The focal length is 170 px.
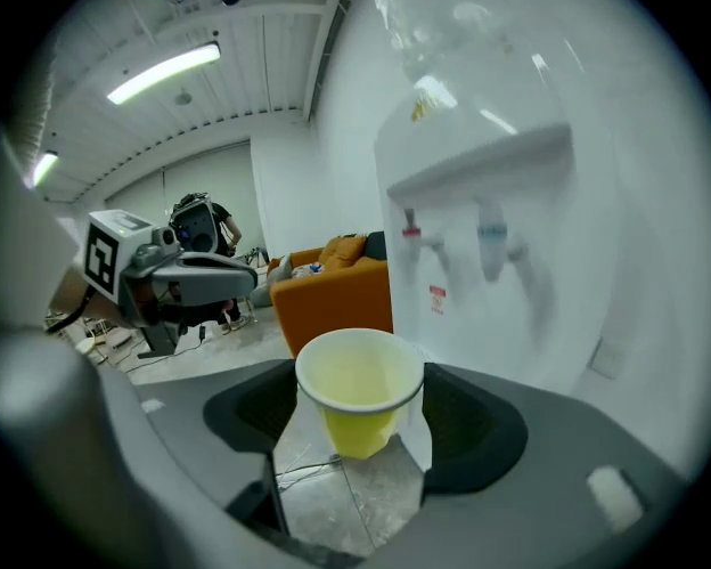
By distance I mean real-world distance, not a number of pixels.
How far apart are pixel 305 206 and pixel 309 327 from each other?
91.28 inches

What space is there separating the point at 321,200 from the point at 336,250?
4.875ft

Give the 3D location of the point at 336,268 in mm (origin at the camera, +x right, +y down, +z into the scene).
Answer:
(-132, -112, 1197)

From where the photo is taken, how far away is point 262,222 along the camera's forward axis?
7.646 ft

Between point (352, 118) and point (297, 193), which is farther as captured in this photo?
point (297, 193)

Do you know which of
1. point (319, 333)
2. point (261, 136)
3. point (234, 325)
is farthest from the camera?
point (261, 136)

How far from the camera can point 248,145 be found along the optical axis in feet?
6.843

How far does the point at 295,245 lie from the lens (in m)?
2.540

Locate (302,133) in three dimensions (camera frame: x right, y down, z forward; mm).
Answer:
(-868, -2389, 2138)

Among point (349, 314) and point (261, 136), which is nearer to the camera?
point (349, 314)

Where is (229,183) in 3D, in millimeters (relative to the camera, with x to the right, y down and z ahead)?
(-2050, -1613, 2171)

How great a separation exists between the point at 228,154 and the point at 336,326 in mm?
3344

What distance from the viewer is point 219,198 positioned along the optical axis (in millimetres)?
2181

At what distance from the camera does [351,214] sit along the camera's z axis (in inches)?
62.43

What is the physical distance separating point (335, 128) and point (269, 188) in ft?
4.640

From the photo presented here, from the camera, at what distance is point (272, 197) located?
2.290 meters

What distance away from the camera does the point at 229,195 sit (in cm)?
222.5

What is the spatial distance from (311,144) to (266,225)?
148.5 cm

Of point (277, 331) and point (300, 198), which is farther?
point (300, 198)

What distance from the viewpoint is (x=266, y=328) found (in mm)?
1415

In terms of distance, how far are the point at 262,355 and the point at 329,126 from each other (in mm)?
2324

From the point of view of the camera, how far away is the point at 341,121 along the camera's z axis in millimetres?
1205

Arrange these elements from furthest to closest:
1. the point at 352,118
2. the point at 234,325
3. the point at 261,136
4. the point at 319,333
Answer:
1. the point at 261,136
2. the point at 234,325
3. the point at 352,118
4. the point at 319,333
